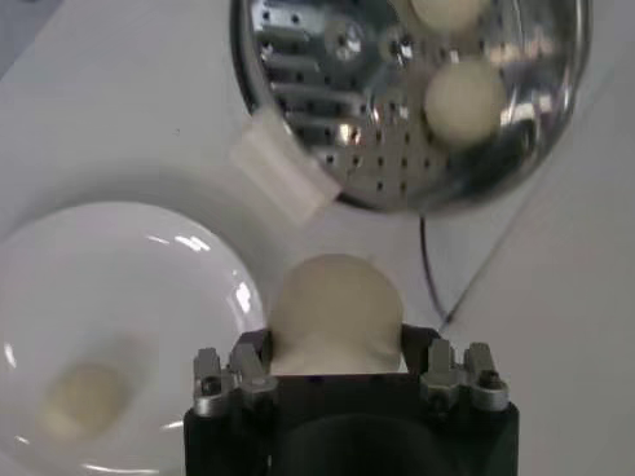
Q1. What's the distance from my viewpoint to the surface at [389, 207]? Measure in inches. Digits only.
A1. 15.6

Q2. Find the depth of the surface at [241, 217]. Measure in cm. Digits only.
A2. 51.6

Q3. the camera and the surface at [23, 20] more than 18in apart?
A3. yep

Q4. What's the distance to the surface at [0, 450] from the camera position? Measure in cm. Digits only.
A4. 46.0

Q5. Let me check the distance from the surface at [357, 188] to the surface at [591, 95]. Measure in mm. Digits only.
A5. 474

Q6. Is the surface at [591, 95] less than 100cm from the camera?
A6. yep

